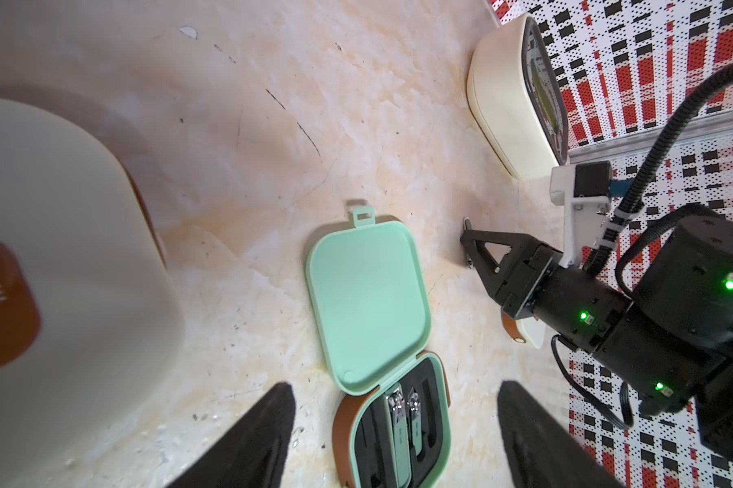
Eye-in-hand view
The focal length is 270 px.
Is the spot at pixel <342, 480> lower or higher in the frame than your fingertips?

Lower.

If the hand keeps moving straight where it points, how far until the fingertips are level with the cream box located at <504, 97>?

About 28.6 cm.

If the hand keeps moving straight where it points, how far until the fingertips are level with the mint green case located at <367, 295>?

About 10.8 cm.

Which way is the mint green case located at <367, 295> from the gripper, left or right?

Left.

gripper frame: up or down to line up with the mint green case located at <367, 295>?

Down.

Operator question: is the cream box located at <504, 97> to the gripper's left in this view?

No.

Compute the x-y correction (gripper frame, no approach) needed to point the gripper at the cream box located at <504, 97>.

Right by 12.8 cm, then up by 8.4 cm.

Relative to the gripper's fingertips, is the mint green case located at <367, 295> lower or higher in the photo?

Higher.

